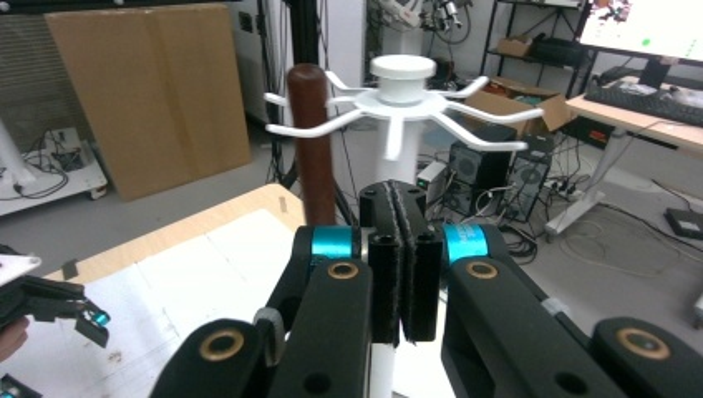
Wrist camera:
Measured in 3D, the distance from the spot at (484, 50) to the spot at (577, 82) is 0.81 m.
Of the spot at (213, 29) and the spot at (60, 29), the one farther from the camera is the spot at (213, 29).
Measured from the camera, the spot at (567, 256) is 1.61 m away.
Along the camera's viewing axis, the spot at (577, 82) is 2.79 m out.
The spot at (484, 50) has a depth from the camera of 3.19 m.
